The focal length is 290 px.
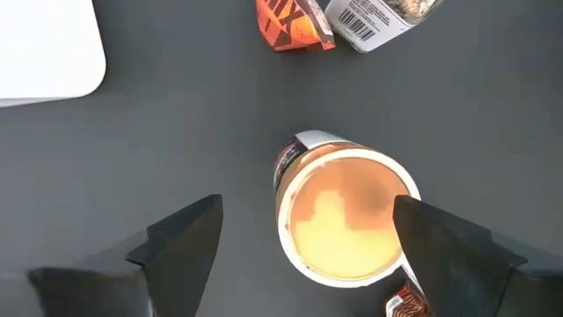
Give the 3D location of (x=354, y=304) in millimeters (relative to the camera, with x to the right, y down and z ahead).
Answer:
(61, 123, 244)

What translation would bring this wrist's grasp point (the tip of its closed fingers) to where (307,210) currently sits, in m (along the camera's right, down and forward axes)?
(-0.001, 0.000, 0.002)

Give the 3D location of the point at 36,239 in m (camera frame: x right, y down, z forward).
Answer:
(-0.193, 0.061, 0.220)

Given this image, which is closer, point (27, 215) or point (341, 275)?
point (341, 275)

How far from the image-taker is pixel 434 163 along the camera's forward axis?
22.5cm

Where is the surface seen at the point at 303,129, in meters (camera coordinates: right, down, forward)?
(0.014, -0.024, 0.216)

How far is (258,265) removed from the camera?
0.764ft

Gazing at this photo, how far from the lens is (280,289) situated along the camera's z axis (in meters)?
0.238

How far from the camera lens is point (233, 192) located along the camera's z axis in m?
0.221

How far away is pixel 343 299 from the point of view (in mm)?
243

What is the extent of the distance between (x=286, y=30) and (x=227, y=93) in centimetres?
6.6

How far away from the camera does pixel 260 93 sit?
8.24 inches

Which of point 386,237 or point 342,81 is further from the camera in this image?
point 342,81

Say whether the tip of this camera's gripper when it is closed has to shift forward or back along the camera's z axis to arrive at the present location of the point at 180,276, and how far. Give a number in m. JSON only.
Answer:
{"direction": "back", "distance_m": 0.037}

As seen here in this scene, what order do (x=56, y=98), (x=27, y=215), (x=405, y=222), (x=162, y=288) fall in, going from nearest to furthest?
1. (x=162, y=288)
2. (x=405, y=222)
3. (x=56, y=98)
4. (x=27, y=215)

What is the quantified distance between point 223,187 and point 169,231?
14.8cm

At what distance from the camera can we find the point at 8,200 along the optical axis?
213mm

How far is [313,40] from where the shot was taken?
0.157 m

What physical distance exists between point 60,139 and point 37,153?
21mm

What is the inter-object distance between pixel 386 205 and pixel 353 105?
11.5 cm

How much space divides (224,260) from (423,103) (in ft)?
0.652

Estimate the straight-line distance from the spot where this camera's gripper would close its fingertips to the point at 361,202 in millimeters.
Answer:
22

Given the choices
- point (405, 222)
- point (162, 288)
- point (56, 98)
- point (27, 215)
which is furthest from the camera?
point (27, 215)

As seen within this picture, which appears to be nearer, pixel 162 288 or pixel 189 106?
pixel 162 288

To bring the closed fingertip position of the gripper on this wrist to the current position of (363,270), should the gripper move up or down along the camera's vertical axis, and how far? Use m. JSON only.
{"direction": "down", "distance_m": 0.025}

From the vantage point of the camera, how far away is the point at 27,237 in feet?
0.719

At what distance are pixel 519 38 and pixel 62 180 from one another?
0.360 m
